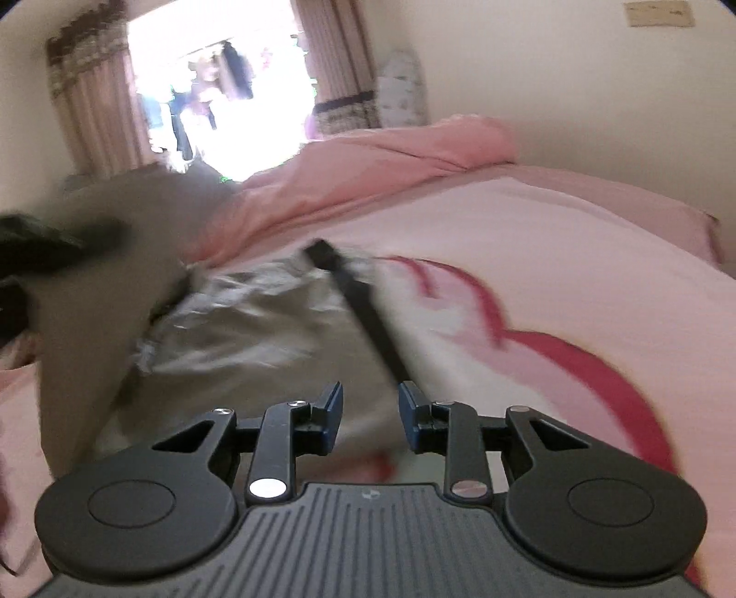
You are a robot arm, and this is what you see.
Prompt: Find the pink sheet. Give the pixel, then the depth in cm.
Response: <551, 257>, 33 cm

Prompt: Which sits in front relative to the camera, the surface at <485, 185> or the surface at <578, 156>?
Response: Of the surface at <578, 156> and the surface at <485, 185>, the one nearer the lens is the surface at <485, 185>.

Prompt: So how far is the surface at <309, 144> from the surface at <214, 255>, in cm? Round it.
Response: The segment joining the surface at <309, 144> and the surface at <214, 255> has a length of 40 cm.

Prompt: Can the camera see the black strap right now? (Y/N)
Response: Y

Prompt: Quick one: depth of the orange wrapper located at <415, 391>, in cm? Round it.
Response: I don't see the orange wrapper anywhere in the frame.

Prompt: Locate the bunched pink duvet with one point.
Response: <391, 152>

